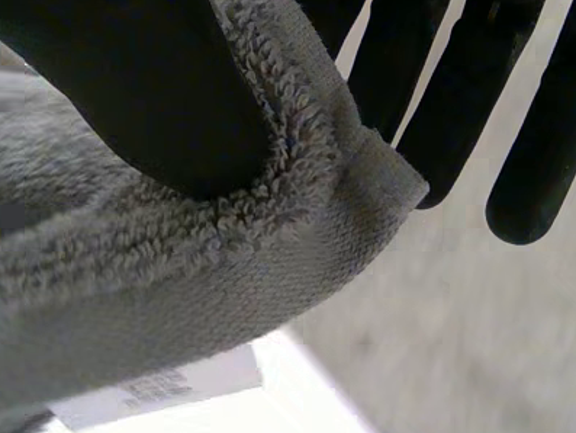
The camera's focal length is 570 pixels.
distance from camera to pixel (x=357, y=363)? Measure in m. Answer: 0.728 metres
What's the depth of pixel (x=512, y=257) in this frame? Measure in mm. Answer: 627 millimetres
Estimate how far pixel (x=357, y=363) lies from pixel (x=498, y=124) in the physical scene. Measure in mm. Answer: 344 millimetres
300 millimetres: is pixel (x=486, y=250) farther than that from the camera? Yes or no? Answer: yes
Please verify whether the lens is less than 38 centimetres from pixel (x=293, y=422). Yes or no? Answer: no
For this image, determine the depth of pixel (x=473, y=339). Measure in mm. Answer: 650 millimetres
